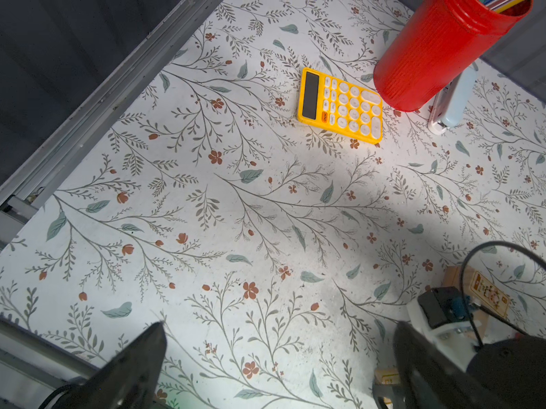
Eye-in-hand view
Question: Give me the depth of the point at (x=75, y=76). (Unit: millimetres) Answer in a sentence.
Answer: The distance from the camera to the point at (x=75, y=76) is 308 mm.

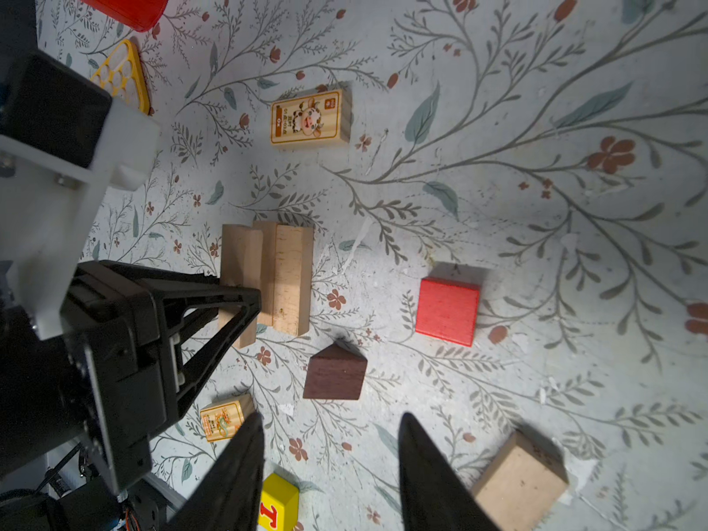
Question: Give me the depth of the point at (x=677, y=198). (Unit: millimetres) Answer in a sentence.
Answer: The distance from the camera to the point at (x=677, y=198) is 136 mm.

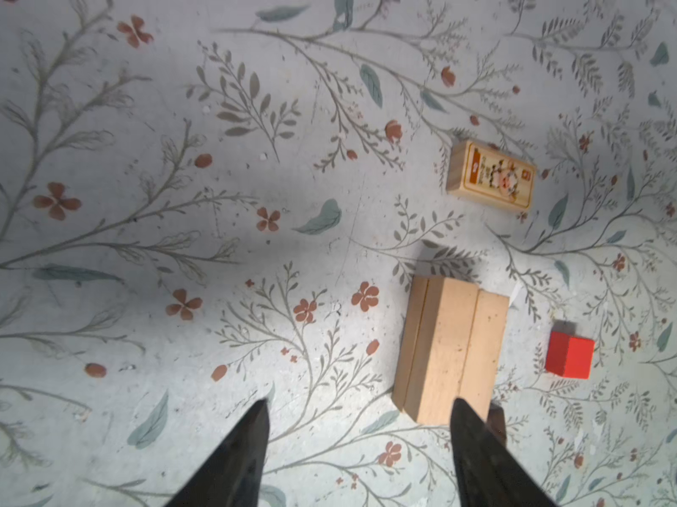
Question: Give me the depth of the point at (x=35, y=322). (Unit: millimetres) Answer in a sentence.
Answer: The distance from the camera to the point at (x=35, y=322) is 127 mm.

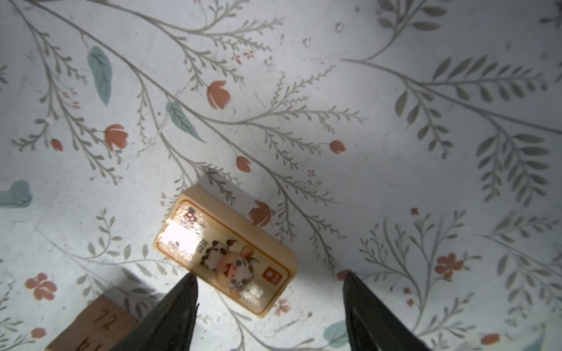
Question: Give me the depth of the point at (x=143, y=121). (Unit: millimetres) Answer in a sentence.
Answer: The distance from the camera to the point at (x=143, y=121) is 93 mm.

